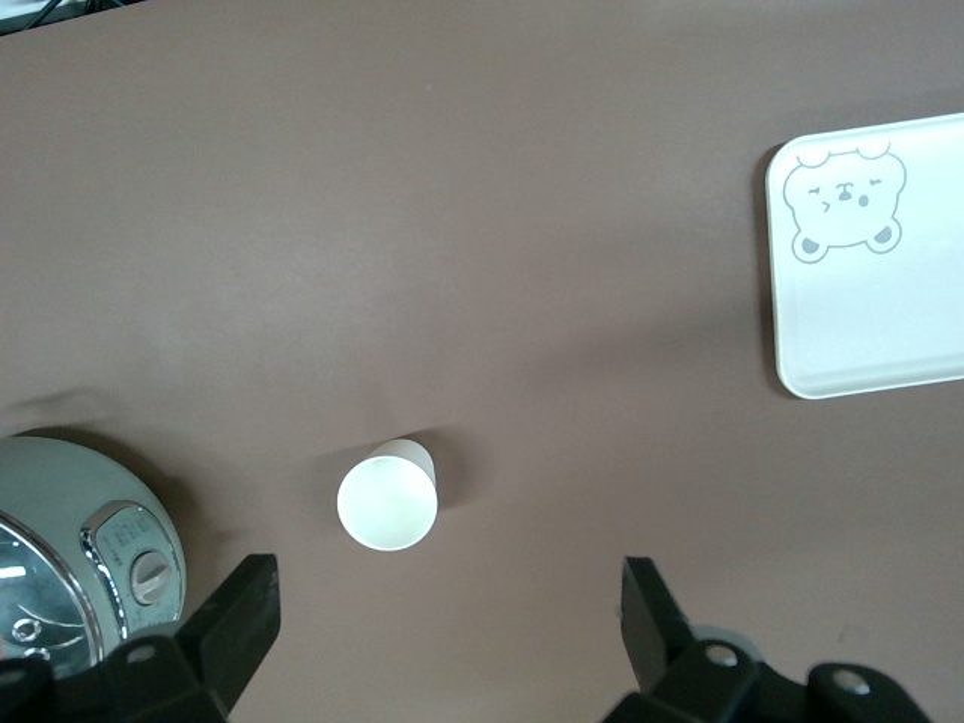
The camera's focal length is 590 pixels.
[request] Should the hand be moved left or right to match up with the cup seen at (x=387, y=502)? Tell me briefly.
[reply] Easy: left.
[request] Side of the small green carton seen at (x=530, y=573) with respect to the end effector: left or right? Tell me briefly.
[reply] I can't spot any small green carton.
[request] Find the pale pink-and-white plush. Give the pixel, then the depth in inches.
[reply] I can't tell, because I don't see any pale pink-and-white plush.
